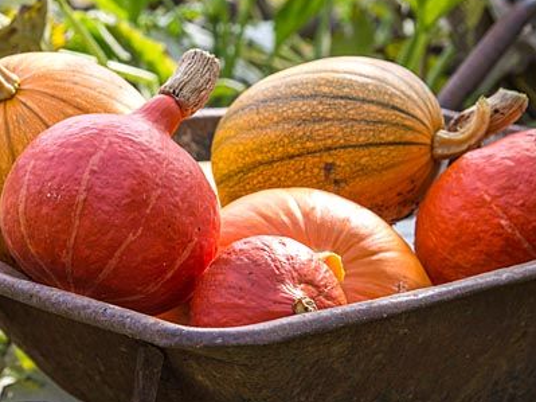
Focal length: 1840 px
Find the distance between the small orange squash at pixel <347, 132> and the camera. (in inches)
About 67.2 inches from the camera.
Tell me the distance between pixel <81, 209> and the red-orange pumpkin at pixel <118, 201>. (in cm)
Straight line: 3.1 centimetres.
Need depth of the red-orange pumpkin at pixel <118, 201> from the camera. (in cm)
I'd say 150.0 centimetres.
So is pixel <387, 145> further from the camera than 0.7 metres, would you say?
yep
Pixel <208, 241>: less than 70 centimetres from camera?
nope
